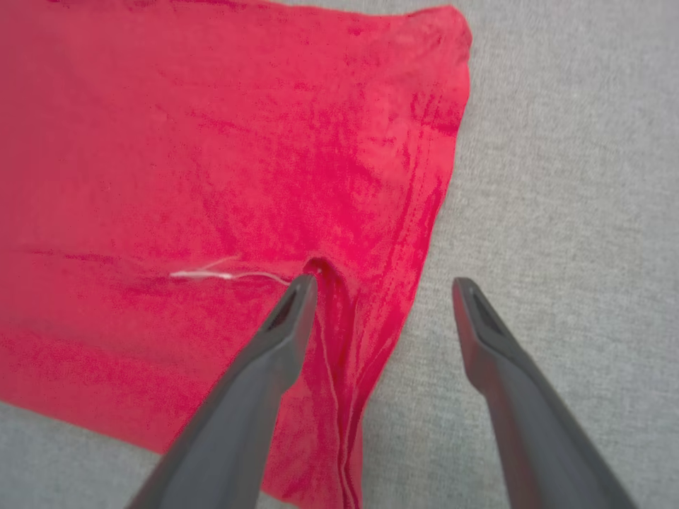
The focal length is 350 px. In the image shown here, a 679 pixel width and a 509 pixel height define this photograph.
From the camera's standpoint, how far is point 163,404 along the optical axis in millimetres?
155

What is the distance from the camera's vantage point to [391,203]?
0.16 metres

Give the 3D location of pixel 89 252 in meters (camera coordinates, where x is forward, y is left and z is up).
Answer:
(0.177, 0.121, 0.001)

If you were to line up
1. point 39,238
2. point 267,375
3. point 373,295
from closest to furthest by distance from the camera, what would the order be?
point 267,375, point 373,295, point 39,238

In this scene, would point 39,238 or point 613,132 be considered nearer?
point 613,132

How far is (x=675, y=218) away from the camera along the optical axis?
0.470 feet

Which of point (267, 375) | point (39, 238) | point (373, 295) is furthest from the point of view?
point (39, 238)

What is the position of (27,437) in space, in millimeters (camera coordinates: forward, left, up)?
(165, 143, -84)

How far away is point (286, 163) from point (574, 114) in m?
0.15

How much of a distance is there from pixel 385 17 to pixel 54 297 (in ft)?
0.74

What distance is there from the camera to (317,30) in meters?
0.20

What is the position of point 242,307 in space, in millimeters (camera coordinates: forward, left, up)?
(159, 43, -24)

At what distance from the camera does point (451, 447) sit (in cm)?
13.3

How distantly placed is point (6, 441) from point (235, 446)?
178mm

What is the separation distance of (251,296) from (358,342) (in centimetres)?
5.2

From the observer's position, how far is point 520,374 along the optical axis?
7.2 centimetres

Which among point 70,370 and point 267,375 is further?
point 70,370

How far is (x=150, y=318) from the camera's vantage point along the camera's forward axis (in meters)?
0.16

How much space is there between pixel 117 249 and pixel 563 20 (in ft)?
0.89

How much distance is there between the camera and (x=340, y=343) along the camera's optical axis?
146mm

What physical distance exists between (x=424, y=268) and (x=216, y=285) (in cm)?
9.4

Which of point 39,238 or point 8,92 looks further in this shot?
point 8,92

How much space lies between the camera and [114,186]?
18.4 centimetres
